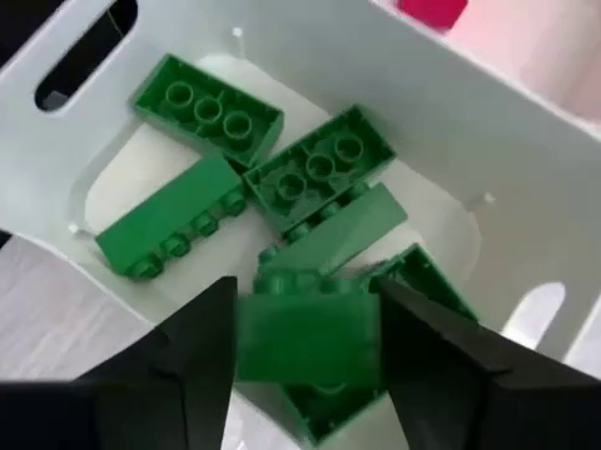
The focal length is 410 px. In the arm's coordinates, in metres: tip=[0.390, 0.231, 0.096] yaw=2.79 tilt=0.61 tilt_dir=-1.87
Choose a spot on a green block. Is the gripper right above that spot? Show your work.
Green block: pixel (308, 336)
Going straight down, the gripper lands at: (304, 296)
Gap right in the picture: about 0.000 m
Gap up in the picture: about -0.009 m
Picture right, in the arm's axes = (cos(yaw), sin(yaw)) = (cos(2.79), sin(2.79)) = (-0.939, 0.344)
Picture up, in the arm's axes = (-sin(yaw), cos(yaw)) = (-0.344, -0.939)
Move = gap right * picture right + gap up * picture up = 0.000 * (-0.939, 0.344) + (-0.009) * (-0.344, -0.939) = (0.003, 0.008) m
Goal = tip + move = (0.390, 0.231) + (0.003, 0.008) = (0.393, 0.239) m
Distance to move = sqrt(0.003^2 + 0.008^2) = 0.009 m
Lined up (within 0.02 m)? 0.009 < 0.02, so yes
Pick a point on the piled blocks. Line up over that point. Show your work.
Piled blocks: pixel (242, 169)
Going straight down, the gripper lands at: (304, 296)
Gap right in the picture: about -0.023 m
Gap up in the picture: about 0.062 m
Picture right, in the arm's axes = (cos(yaw), sin(yaw)) = (cos(2.79), sin(2.79)) = (-0.939, 0.344)
Picture up, in the arm's axes = (-sin(yaw), cos(yaw)) = (-0.344, -0.939)
Move = gap right * picture right + gap up * picture up = -0.023 * (-0.939, 0.344) + 0.062 * (-0.344, -0.939) = (0.000, -0.066) m
Goal = tip + move = (0.390, 0.231) + (0.000, -0.066) = (0.390, 0.165) m
Distance to move = sqrt(0.000^2 + (-0.066)^2) = 0.066 m
Lined up before moving (within 0.02 m)? 0.066 >= 0.02, so no
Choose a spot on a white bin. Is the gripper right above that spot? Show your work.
White bin: pixel (5, 131)
Going straight down, the gripper lands at: (304, 296)
Gap right in the picture: about -0.102 m
Gap up in the picture: about 0.058 m
Picture right, in the arm's axes = (cos(yaw), sin(yaw)) = (cos(2.79), sin(2.79)) = (-0.939, 0.344)
Picture up, in the arm's axes = (-sin(yaw), cos(yaw)) = (-0.344, -0.939)
Move = gap right * picture right + gap up * picture up = -0.102 * (-0.939, 0.344) + 0.058 * (-0.344, -0.939) = (0.076, -0.090) m
Goal = tip + move = (0.390, 0.231) + (0.076, -0.090) = (0.466, 0.141) m
Distance to move = sqrt(0.076^2 + (-0.090)^2) = 0.118 m
Lined up (within 0.02 m)? 0.118 >= 0.02, so no
